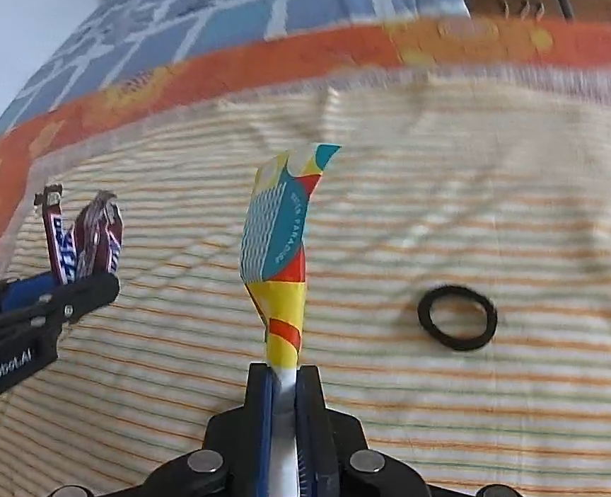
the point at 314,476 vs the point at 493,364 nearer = the point at 314,476
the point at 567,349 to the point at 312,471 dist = 0.171 m
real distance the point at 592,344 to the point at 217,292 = 0.218 m
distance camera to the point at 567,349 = 0.185 m
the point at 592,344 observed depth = 0.182 m
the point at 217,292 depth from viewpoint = 0.264 m
